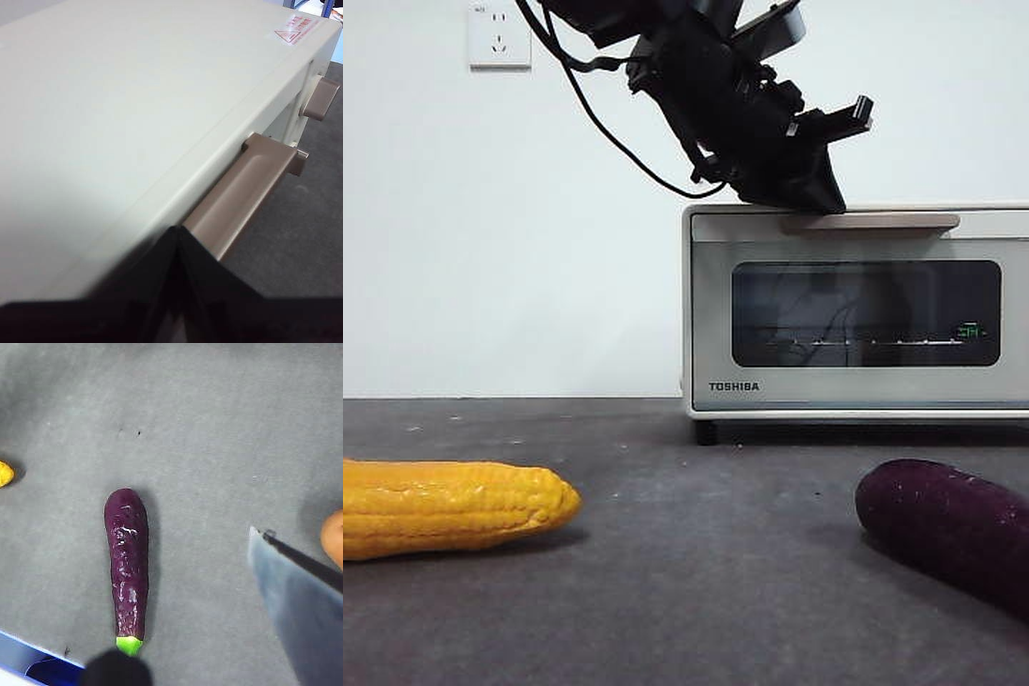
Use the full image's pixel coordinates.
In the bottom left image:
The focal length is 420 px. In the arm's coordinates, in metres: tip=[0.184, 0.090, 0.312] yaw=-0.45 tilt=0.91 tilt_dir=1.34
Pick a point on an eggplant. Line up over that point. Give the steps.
Eggplant: at (127, 550)
Where the gripper would land: (196, 642)
Gap right in the picture ≈ -0.054 m
Gap up in the picture ≈ 0.080 m
Picture right, in the arm's axes = (cos(yaw), sin(yaw)) = (cos(-0.45), sin(-0.45)) = (0.900, -0.435)
Picture up, in the arm's axes = (-sin(yaw), cos(yaw)) = (0.435, 0.900)
Move = gap right × picture right + gap up × picture up = -0.054 × (0.900, -0.435) + 0.080 × (0.435, 0.900) = (-0.014, 0.095) m
Target = tip + move = (0.184, 0.090) + (-0.014, 0.095) = (0.170, 0.185) m
Length of the move = √((-0.014)² + 0.095²) = 0.096 m
Lined up before the move (within 0.02 m)? 0.096 ≥ 0.02, so no
